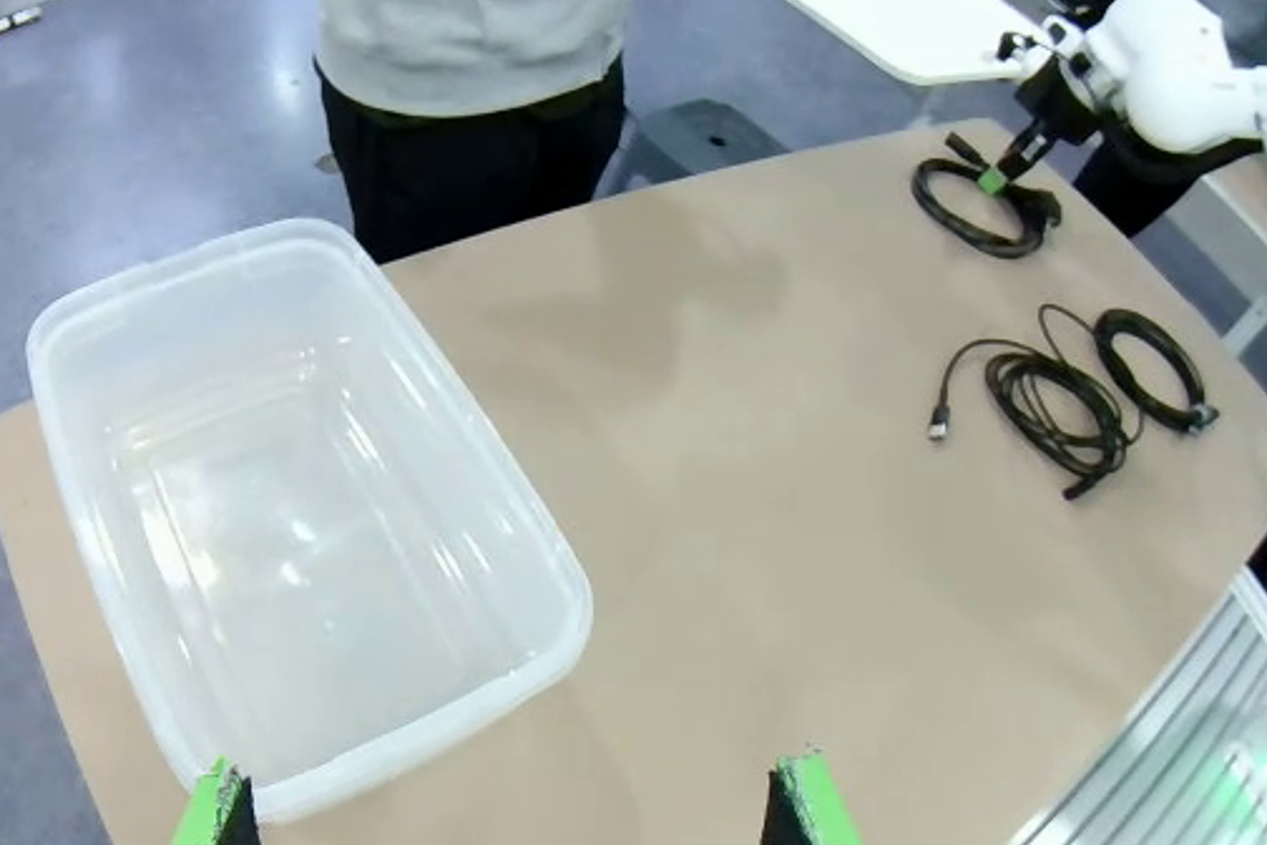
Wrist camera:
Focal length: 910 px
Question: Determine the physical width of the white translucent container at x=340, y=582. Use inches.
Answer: 8.3

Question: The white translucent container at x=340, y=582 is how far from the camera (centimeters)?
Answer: 53.2

